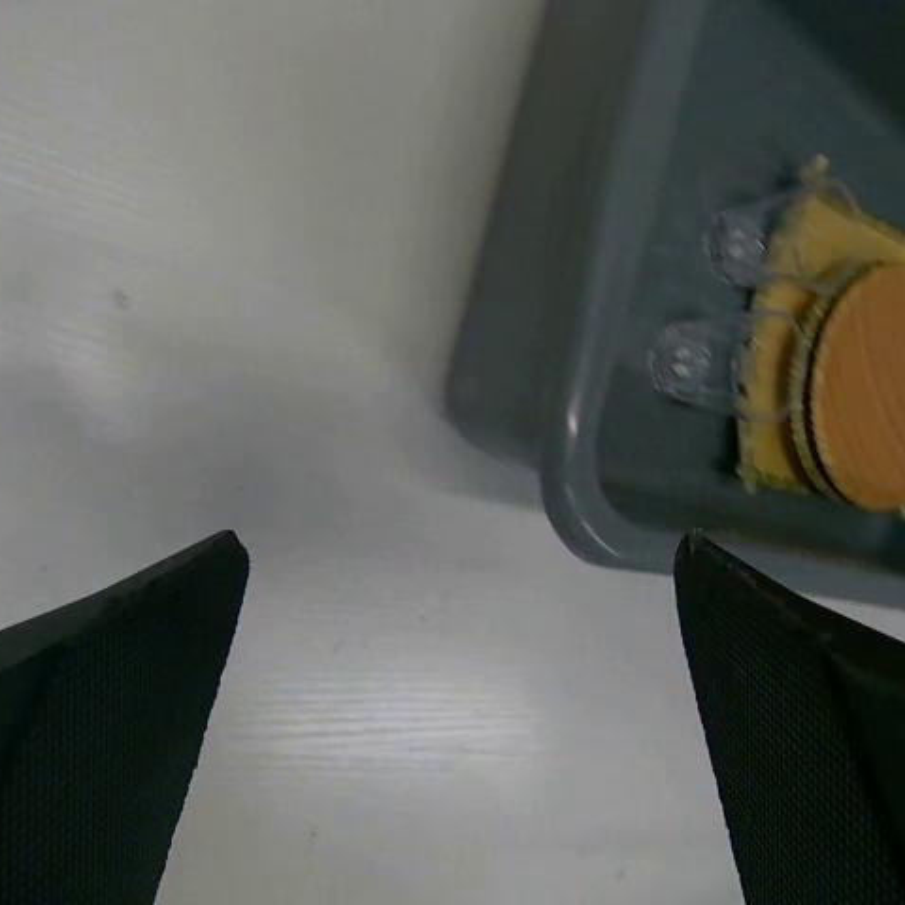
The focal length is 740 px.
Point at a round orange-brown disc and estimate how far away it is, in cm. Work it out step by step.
Pixel: (888, 372)
Opposite edges: (887, 264), (887, 510)
Apparent size = 510 - 264 = 246 px
True size: about 18.0 cm
Depth = focal length * true size / apparent size = 740 * 18.0 / 246 = 54.1 cm
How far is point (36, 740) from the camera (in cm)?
8.1
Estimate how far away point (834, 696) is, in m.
0.081
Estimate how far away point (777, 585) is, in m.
0.111
